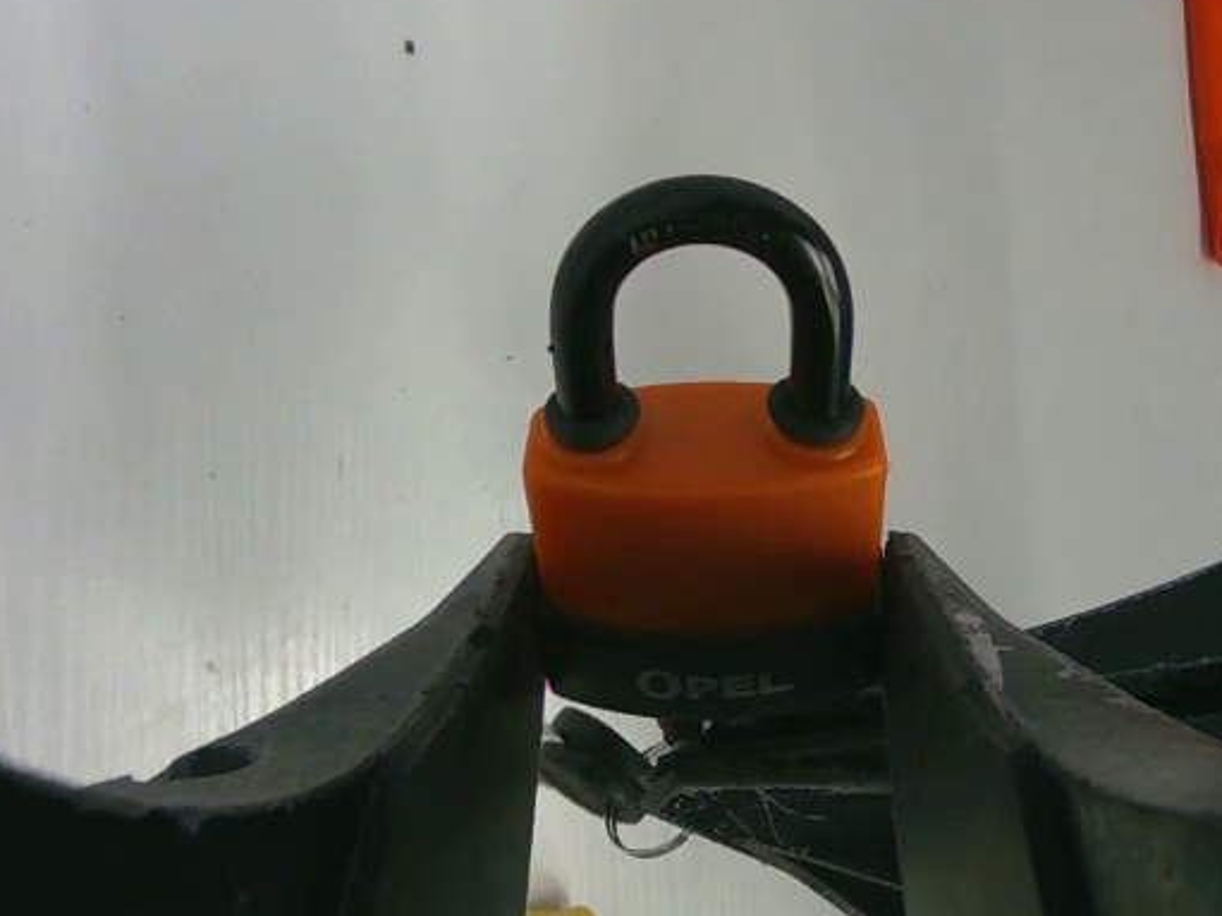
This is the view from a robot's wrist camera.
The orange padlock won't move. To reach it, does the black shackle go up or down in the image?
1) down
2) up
1
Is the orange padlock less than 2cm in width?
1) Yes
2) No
2
